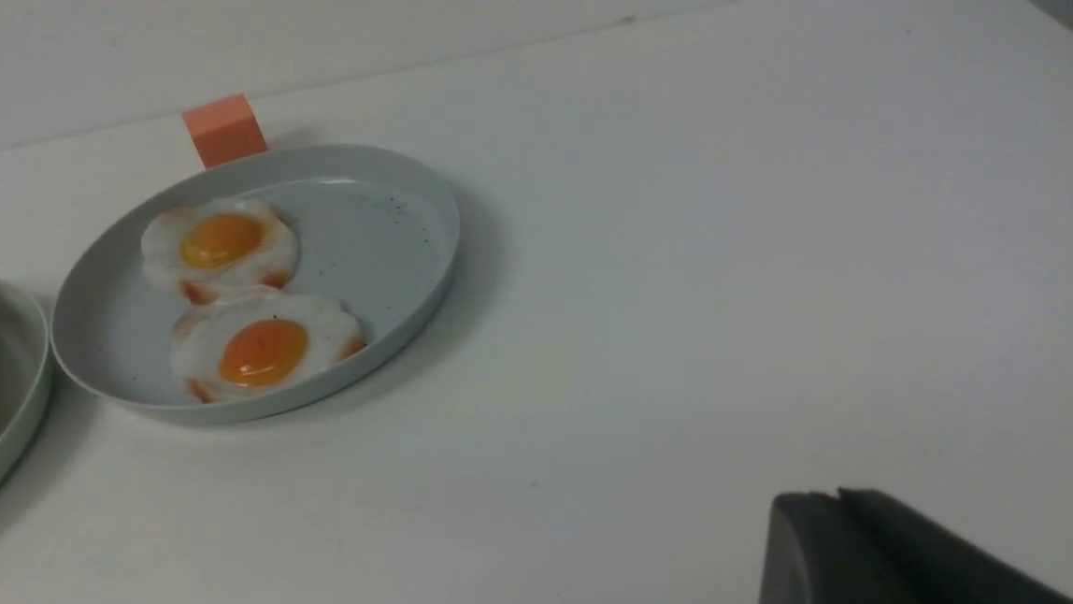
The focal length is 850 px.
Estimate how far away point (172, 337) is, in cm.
37.7
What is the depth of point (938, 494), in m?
0.270
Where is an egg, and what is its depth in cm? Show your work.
Pixel: (219, 246)
Edges: (142, 266), (294, 234)
Size in the image = √((294 − 142)² + (266 − 234)²) = 155 px
Real size ≈ 7.4 cm
Depth = focal length × real size / size in the image = 850 × 7.4 / 155 = 40.6 cm
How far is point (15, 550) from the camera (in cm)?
31.2
